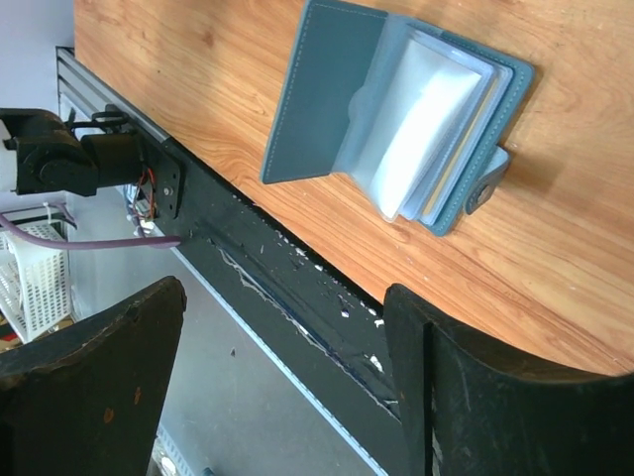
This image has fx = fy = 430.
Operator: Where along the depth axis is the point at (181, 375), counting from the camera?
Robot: 58.2 centimetres
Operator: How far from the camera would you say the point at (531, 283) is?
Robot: 23.5 centimetres
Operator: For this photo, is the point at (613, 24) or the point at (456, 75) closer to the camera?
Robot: The point at (613, 24)
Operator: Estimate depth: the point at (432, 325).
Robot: 9.7 centimetres
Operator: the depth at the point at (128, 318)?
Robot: 10.3 centimetres
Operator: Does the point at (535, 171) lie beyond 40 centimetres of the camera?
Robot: No
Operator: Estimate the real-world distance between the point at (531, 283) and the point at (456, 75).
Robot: 11.8 centimetres
